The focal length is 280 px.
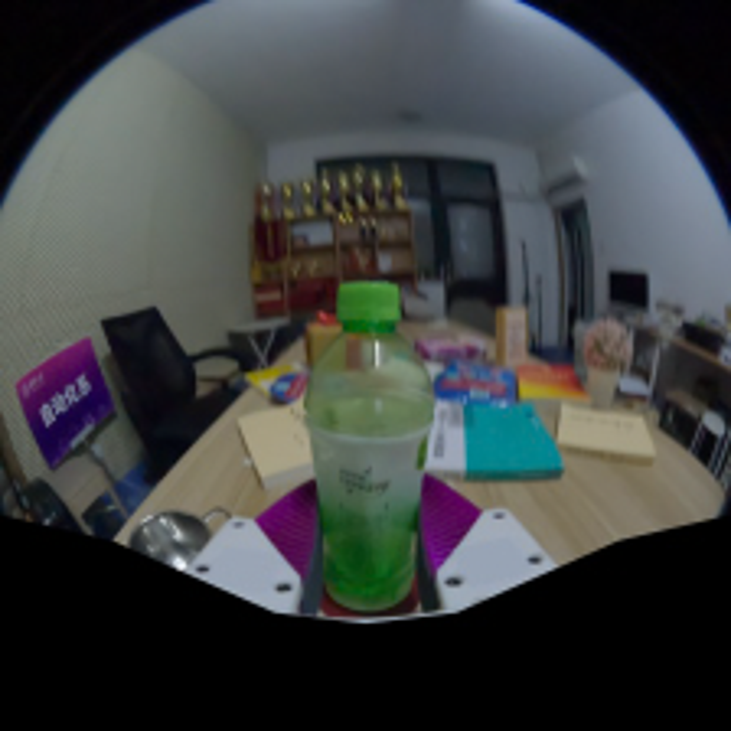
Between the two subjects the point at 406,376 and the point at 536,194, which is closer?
the point at 406,376

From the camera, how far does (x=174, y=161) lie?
3.989 ft

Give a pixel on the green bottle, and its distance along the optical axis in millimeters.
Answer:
(367,458), 92 millimeters

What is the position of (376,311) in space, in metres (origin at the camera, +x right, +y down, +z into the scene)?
(0.003, -0.018, 0.098)

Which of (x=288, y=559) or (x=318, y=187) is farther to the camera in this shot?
(x=318, y=187)

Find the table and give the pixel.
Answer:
(621, 497)

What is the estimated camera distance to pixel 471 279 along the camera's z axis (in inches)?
123.39

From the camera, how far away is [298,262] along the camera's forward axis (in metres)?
2.903

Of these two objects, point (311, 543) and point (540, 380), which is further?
point (540, 380)

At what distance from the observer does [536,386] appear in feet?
1.567

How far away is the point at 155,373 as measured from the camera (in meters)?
1.059

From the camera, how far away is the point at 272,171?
108.38 inches

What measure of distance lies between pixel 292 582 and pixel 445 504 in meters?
0.070

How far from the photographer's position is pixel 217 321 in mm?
2198

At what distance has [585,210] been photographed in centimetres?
208.6

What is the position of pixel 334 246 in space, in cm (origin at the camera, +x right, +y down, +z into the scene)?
(-35.1, -125.7, 286.1)

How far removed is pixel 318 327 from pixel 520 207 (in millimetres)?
3553

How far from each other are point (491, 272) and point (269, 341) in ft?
8.632

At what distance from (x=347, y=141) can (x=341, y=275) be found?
1770 millimetres
